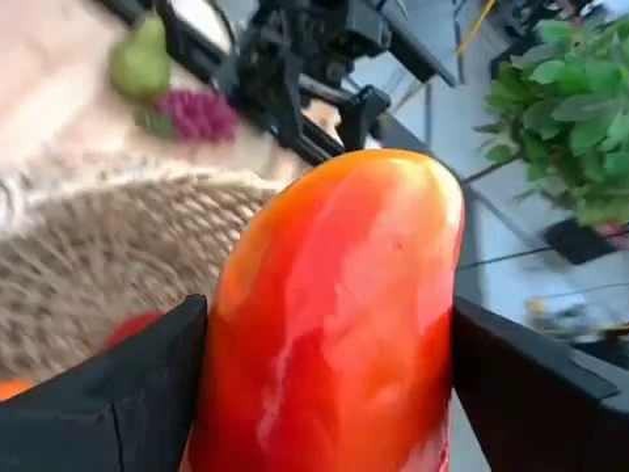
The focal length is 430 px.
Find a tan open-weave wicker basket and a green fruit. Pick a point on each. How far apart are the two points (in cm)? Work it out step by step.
Tan open-weave wicker basket: at (113, 241), depth ≈ 42.0 cm
Green fruit: at (139, 66), depth ≈ 49.7 cm
Difference across the image ≈ 20.6 cm
Depth difference = 49.7 - 42.0 = 7.7 cm
Total distance = √(difference across the image² + depth difference²) = √(20.6² + 7.7²) = 22.0 cm
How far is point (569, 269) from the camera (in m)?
3.746
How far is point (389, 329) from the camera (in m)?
0.083
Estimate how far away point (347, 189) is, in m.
0.090
